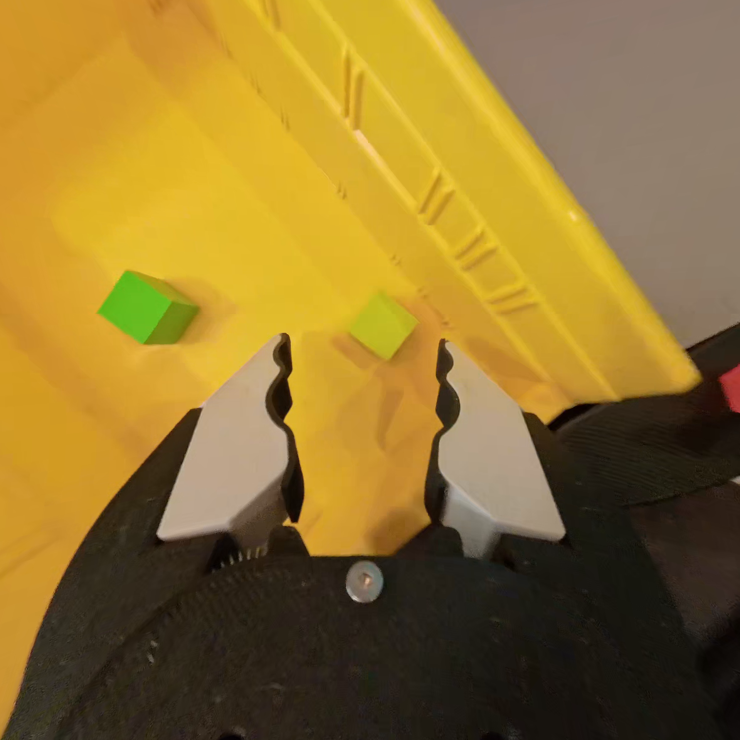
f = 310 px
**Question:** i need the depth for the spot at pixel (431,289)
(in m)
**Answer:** 0.163 m.

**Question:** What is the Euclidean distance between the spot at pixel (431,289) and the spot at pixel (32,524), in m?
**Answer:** 0.198 m.

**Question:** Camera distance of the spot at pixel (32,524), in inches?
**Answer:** 4.8 in.

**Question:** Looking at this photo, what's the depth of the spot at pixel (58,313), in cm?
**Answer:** 16.8 cm.

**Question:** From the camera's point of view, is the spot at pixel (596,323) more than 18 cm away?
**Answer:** No.

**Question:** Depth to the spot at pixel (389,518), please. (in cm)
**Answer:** 15.0 cm.

